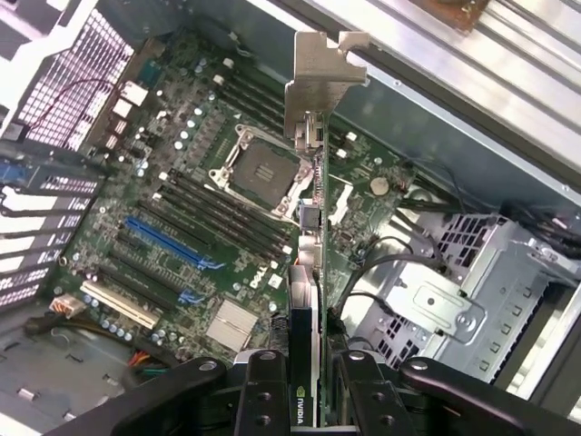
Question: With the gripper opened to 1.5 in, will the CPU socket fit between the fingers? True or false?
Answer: false

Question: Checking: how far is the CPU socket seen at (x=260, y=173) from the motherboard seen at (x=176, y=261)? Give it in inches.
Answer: 5.2 in

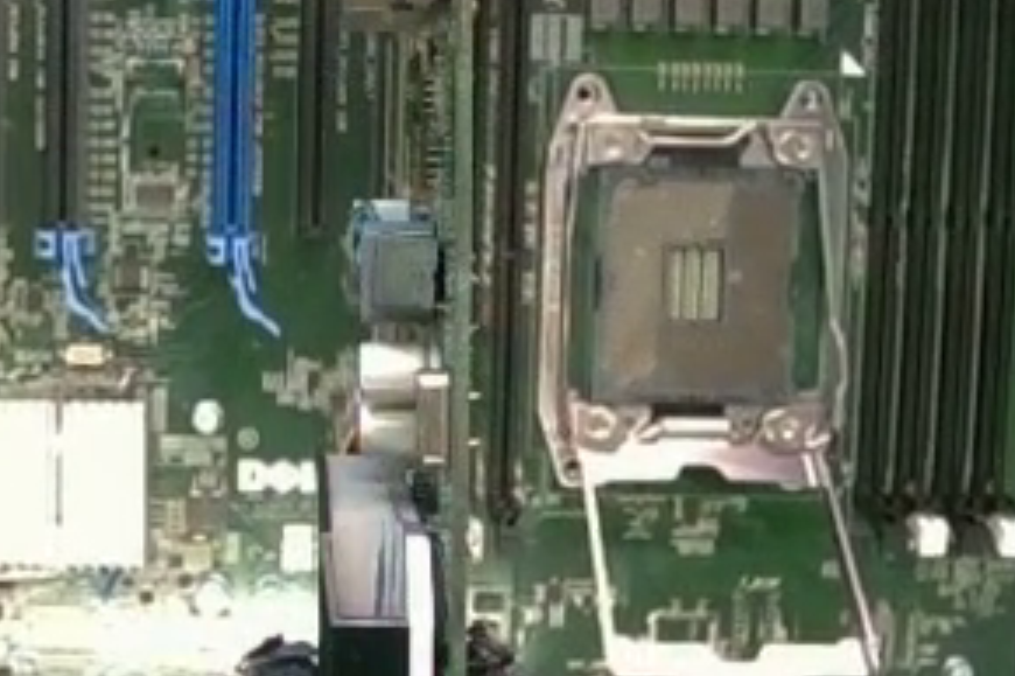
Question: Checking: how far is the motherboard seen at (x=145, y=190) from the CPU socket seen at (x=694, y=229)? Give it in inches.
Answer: 5.4 in

